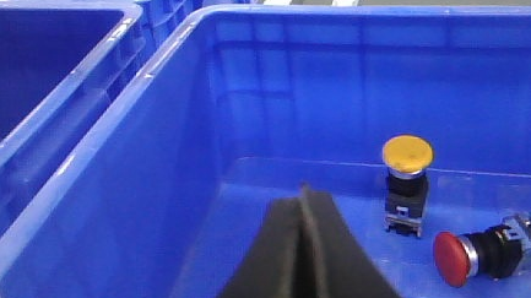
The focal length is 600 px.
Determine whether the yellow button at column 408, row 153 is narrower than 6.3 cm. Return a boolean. true
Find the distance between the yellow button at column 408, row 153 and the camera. around 460 mm
